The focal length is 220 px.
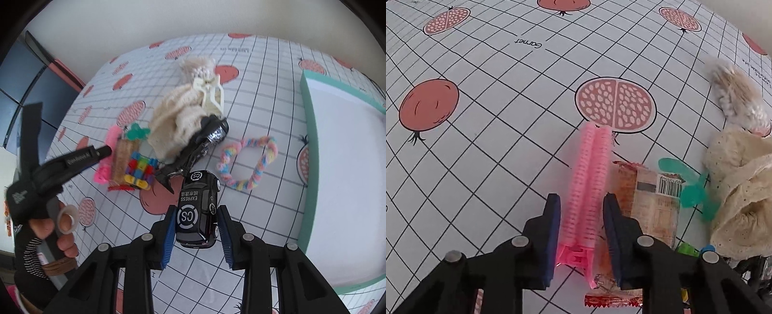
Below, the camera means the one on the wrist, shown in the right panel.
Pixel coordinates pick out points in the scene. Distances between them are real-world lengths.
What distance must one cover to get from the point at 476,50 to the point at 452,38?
0.172 ft

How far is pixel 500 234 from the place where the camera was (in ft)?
0.453

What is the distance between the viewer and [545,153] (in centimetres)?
16.3

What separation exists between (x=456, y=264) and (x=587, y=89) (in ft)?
0.551

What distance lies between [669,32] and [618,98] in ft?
0.491

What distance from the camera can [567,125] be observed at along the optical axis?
6.83 inches

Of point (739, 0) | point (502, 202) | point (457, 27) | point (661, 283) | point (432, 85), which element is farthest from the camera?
point (739, 0)

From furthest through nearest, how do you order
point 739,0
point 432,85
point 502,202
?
point 739,0 > point 432,85 > point 502,202

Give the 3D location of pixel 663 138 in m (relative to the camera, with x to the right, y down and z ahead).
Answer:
(0.072, -0.015, 0.177)

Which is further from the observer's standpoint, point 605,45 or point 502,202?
point 605,45

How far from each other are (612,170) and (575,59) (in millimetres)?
126

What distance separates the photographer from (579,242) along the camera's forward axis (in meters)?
0.117

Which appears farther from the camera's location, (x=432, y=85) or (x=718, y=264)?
(x=432, y=85)

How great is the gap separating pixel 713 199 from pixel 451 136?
0.713ft

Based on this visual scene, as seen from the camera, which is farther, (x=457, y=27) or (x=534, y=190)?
(x=457, y=27)

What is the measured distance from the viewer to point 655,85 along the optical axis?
199 mm

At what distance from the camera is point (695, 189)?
0.134m

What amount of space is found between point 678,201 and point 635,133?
0.069 metres

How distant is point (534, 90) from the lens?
0.601 ft

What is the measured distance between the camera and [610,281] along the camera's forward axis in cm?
11.5

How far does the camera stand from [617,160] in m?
0.167

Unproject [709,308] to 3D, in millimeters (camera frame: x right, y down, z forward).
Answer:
(38, 46, 44)

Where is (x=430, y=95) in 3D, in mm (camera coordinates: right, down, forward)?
(-147, -59, 173)
